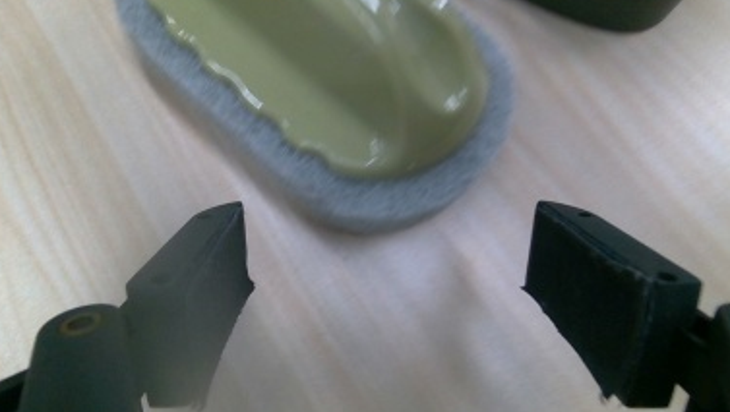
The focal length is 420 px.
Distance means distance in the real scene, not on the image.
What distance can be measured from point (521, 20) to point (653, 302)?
13.0cm

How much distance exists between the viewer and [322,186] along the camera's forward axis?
0.12 m

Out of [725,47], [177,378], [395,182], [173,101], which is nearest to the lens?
[177,378]

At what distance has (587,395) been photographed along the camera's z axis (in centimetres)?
12.9

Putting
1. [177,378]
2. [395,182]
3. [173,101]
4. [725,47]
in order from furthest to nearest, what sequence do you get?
[725,47] → [173,101] → [395,182] → [177,378]

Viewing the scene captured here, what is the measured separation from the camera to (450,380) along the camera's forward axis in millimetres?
126

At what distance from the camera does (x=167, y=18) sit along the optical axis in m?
0.12

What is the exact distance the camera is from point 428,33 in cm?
10.8

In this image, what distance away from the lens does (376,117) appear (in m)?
0.11

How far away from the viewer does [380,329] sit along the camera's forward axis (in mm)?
129

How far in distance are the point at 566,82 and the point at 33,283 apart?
0.19m

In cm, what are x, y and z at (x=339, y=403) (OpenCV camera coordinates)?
(-0.7, 5.7, 12.2)

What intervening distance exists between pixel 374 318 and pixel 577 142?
3.72 inches

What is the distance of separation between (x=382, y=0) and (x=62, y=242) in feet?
0.39

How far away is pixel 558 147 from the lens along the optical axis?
0.491 ft

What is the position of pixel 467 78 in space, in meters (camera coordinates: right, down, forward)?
(0.026, -0.033, 0.110)

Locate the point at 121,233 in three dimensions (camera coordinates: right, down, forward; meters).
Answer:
(-0.077, 0.009, 0.130)

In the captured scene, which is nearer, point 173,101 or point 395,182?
point 395,182

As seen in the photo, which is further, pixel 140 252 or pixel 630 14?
pixel 630 14

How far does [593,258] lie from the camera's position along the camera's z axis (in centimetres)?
7.8

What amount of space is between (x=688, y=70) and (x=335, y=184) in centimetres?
14.5

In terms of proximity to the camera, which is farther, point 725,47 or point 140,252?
point 725,47
